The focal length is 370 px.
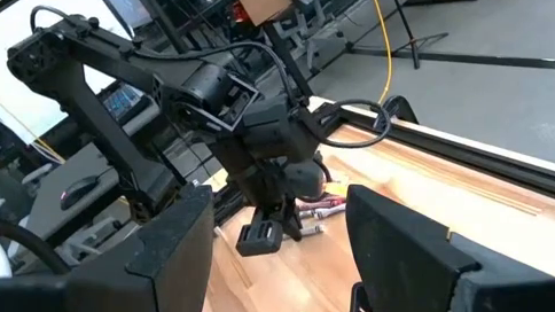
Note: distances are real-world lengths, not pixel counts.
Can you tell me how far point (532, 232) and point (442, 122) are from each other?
66.73 inches

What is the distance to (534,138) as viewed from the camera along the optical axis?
1.590 m

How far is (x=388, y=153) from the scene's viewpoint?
59.3 centimetres

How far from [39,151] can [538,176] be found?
3376 mm

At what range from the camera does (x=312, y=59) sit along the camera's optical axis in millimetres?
3548

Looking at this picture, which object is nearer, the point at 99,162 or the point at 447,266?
the point at 447,266

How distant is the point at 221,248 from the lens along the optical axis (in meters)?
0.622

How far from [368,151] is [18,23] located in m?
3.155

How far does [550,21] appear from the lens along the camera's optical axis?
2.137 meters

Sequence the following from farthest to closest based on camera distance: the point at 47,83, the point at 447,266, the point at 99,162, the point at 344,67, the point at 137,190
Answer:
the point at 344,67, the point at 99,162, the point at 137,190, the point at 47,83, the point at 447,266

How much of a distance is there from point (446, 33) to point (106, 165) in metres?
2.476

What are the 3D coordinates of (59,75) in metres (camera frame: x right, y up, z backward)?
(-0.294, 0.108, -0.471)

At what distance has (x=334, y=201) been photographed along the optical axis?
0.563 metres

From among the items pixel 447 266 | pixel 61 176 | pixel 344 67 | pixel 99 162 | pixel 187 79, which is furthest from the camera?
pixel 344 67

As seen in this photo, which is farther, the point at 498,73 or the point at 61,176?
the point at 498,73

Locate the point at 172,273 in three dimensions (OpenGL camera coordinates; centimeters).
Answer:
(-1.8, -2.0, -6.5)

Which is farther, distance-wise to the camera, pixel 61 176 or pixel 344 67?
pixel 344 67

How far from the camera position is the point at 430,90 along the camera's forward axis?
2.220m

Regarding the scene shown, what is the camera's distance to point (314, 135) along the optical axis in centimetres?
41.9

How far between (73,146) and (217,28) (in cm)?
164.5

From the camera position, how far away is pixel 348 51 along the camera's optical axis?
3.325 metres

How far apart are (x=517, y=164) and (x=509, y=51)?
2.056m

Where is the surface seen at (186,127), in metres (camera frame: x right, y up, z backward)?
(-0.105, 0.032, -0.418)
